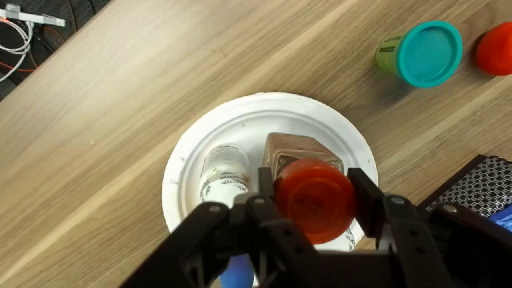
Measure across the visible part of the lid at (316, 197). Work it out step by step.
Real size ≈ 4.5 cm
Opposite edges: (283, 166), (348, 227)
Size in the image = √((348 − 283)² + (227 − 166)²) = 89 px
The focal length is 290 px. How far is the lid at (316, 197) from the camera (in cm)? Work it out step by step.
Distance from the camera = focal length × real size ÷ size in the image = 290 × 4.5 ÷ 89 = 14.7 cm
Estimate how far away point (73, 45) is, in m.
0.26
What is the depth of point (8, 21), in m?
1.15
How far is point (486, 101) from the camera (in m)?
0.30
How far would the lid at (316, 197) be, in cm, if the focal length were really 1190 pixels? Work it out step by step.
Distance from the camera = focal length × real size ÷ size in the image = 1190 × 4.5 ÷ 89 = 60.2 cm
